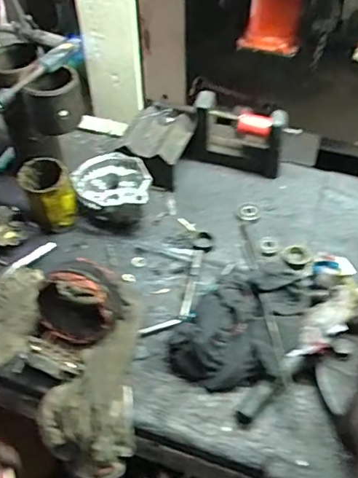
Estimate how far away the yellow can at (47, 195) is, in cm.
84.5
